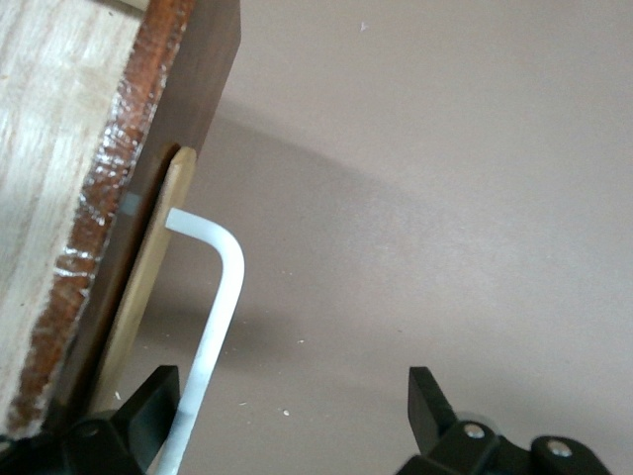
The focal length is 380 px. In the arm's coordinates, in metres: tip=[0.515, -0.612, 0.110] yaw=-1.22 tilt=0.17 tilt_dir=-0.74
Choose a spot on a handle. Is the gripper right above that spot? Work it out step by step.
Handle: pixel (223, 298)
Going straight down, the gripper lands at: (282, 326)
Offset right in the picture ≈ -0.026 m
Offset up in the picture ≈ 0.045 m
Picture right, in the arm's axes = (cos(yaw), sin(yaw)) = (cos(-1.22), sin(-1.22)) = (0.344, -0.939)
Picture up, in the arm's axes = (-sin(yaw), cos(yaw)) = (0.939, 0.344)
Move = offset right * picture right + offset up * picture up = -0.026 * (0.344, -0.939) + 0.045 * (0.939, 0.344) = (0.033, 0.040) m
Target = tip + move = (0.515, -0.612) + (0.033, 0.040) = (0.548, -0.572) m
Length of the move = sqrt(0.033^2 + 0.040^2) = 0.052 m
Lined up (within 0.02 m)? 0.052 >= 0.02, so no
